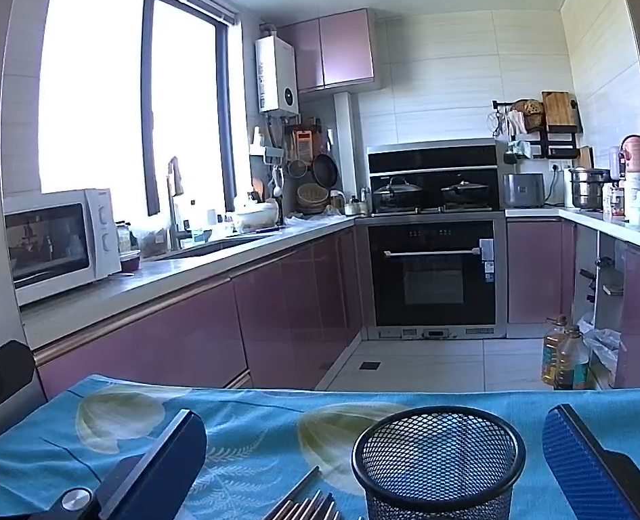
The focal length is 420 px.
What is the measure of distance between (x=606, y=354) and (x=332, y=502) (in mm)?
1488

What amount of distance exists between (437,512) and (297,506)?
6.38 inches

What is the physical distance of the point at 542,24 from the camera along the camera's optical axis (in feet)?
7.61

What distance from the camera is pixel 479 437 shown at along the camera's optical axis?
19.9 centimetres

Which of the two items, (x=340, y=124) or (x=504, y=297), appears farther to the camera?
(x=340, y=124)

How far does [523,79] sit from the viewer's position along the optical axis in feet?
8.06

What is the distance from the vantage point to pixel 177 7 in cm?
191.2

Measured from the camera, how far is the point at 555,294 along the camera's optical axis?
7.016ft

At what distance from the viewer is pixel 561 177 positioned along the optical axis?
244.4 cm

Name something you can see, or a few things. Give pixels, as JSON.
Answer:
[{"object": "upright black mesh cup", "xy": [439, 507]}]

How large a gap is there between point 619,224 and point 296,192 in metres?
2.13

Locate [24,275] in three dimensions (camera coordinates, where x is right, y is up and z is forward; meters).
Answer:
(-0.679, -0.016, 0.773)

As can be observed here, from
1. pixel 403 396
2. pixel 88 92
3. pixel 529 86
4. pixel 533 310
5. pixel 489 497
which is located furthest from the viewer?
pixel 529 86

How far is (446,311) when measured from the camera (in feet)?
7.84

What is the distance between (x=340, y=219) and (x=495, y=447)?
7.362 feet

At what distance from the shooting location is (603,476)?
0.07 meters

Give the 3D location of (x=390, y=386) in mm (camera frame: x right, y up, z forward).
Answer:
(335, -610, 1926)

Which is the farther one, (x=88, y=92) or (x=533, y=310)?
(x=533, y=310)
